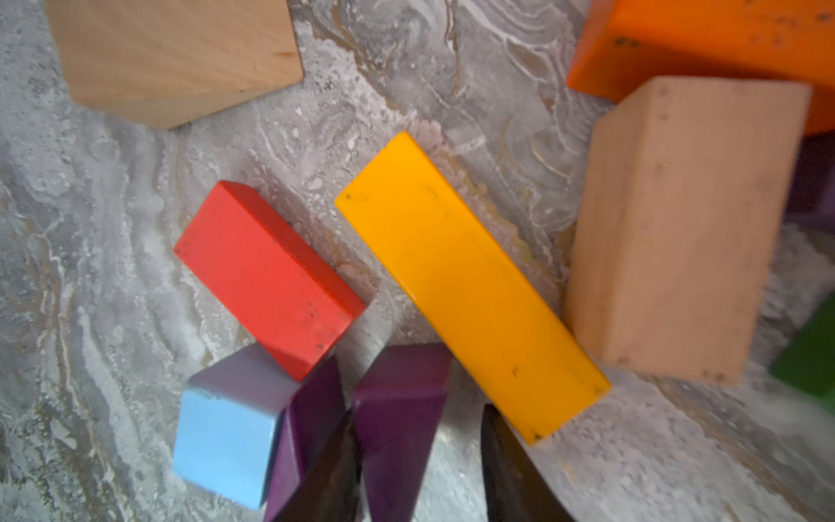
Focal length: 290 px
If a detector's box slid from the yellow bar onto the blue cube at (226, 443) by mistake, did it slide right or left?
a: left b: right
=> a
If you cut out the yellow bar and the tan block at (678, 226) and pasted them in a row reversing their left-to-right order, which would be leftmost, the tan block at (678, 226) or the yellow bar?
a: the tan block b: the yellow bar
=> a
To set a cup at the far left of the pair in the image, next to which object should it go, the purple wedge or the blue cube at (226, 443)?
a: the purple wedge b: the blue cube
=> b
Should someone behind the camera, looking the same way, grab the red block at (265, 280) with their left or right hand if they want to reach across their body?
a: left b: right
=> b
Turn this picture upside down. Is the red block at (265, 280) then on the right or left of the purple wedge?
a: right b: left
=> a
Suppose the robot wants the tan block at (678, 226) dead centre in its view. Should it rotate the camera left or right?
a: right b: left
=> a
